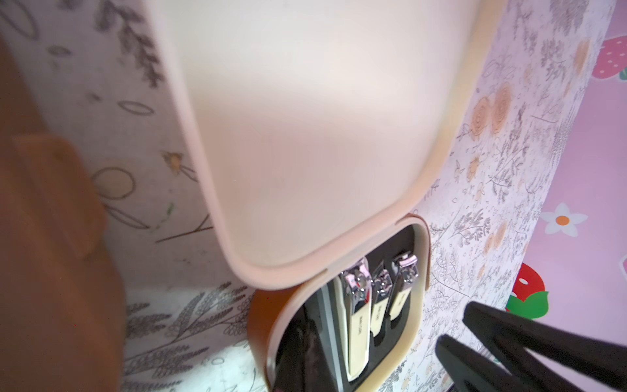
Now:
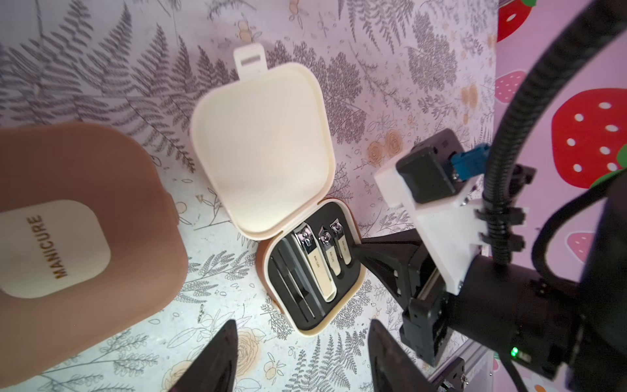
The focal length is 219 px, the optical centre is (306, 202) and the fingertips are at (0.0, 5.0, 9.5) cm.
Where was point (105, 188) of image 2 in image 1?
out of view
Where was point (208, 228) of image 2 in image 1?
[193, 238]
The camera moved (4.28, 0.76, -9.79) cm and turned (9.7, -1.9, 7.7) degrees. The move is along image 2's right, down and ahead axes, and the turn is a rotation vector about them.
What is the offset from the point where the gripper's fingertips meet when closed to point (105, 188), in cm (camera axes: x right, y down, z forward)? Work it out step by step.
Match in image 1: out of view, so can't triangulate
Estimated depth: about 11.3 cm
Right of the camera = (x - centre x) * depth / focal length = (105 - 306) * 11.3 / 219 = -10.4 cm
Down from the camera = (y - centre y) * depth / focal length = (188 - 202) * 11.3 / 219 = -0.7 cm
From the fingertips = (right, down, depth) - fingertips = (-10.4, -0.7, 11.3) - (0.0, 5.0, 9.5) = (-10.4, -5.7, 1.8) cm
Between the fingers? no
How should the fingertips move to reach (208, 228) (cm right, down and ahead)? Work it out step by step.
Match in image 1: (193, 238)
Lens distortion: small
Without the rotation = (193, 238) rotated by (-9.7, 1.9, -7.7) degrees = (205, 292)
Disparity in y = 292 - 228 = 64 px
Pixels from centre = 292 - 202 = 90 px
Depth = (focal length * move down - pixels from centre * move ahead) / disparity = (219 * 0.76 - 90 * (-9.79)) / 64 = (166.44 - (-881.1)) / 64 = 1047.54 / 64 = 16.4 cm
Right of the camera: about -7.3 cm
Down from the camera: about 1.8 cm
From the fingertips = (right, down, depth) - fingertips = (-7.3, 1.8, 16.4) - (0.0, 5.0, 9.5) = (-7.3, -3.2, 6.9) cm
Between the fingers? no
